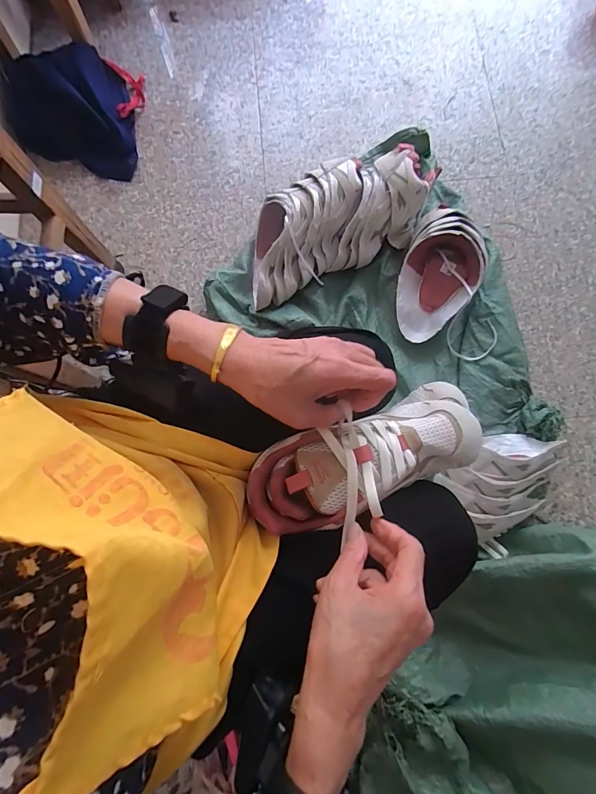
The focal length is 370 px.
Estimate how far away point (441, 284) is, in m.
0.732
